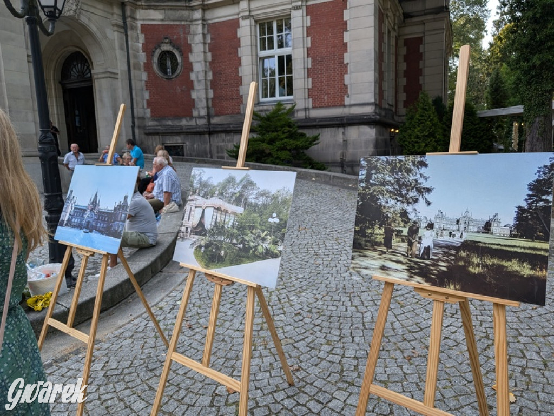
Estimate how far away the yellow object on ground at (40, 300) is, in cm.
351.4
